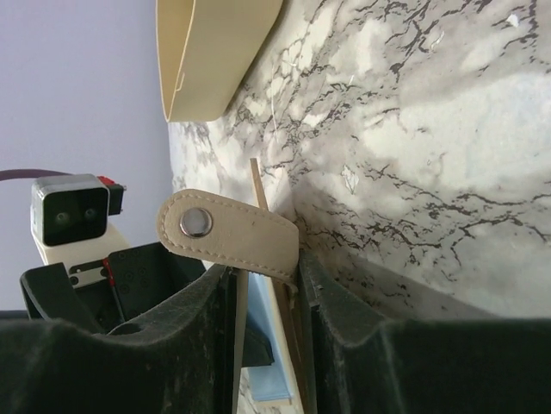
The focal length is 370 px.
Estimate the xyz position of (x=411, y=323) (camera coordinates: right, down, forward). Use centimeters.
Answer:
(1.2, 1.1, 3.3)

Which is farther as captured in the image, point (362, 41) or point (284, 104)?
point (284, 104)

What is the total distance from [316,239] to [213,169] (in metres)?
0.208

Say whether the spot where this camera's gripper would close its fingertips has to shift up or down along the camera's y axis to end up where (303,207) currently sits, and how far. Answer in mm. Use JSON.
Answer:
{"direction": "up", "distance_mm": 20}

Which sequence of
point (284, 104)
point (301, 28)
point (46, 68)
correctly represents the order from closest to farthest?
1. point (301, 28)
2. point (284, 104)
3. point (46, 68)

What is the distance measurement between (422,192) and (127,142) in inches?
27.80

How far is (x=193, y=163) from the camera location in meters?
0.457

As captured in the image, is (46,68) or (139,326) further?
(46,68)

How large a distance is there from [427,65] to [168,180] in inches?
27.93

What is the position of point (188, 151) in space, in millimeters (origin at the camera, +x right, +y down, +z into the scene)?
(-113, -72, 487)

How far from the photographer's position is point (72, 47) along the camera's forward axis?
2.179 feet

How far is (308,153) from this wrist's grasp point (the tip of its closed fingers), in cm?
5.0

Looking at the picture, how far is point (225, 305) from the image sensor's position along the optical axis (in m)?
0.096

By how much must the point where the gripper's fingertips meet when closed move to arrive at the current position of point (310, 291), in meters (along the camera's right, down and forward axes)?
(0.011, 0.002, -0.052)

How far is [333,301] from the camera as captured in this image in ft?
0.290

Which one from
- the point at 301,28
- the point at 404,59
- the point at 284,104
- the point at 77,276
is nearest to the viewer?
the point at 404,59

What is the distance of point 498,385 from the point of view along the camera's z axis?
2.9cm

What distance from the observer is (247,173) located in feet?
0.836

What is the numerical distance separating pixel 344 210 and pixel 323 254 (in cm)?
2.8

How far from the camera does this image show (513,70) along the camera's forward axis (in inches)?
3.01

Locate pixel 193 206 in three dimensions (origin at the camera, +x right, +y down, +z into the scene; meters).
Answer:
(-0.024, 0.000, 0.110)

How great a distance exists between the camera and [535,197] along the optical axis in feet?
0.244

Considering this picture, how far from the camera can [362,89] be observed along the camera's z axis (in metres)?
0.126

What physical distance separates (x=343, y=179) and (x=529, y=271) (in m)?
0.075

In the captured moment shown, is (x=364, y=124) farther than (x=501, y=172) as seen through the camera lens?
Yes

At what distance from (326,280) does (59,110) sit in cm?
71.9

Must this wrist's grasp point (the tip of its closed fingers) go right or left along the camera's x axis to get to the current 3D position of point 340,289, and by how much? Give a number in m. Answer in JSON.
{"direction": "right", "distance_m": 0.019}
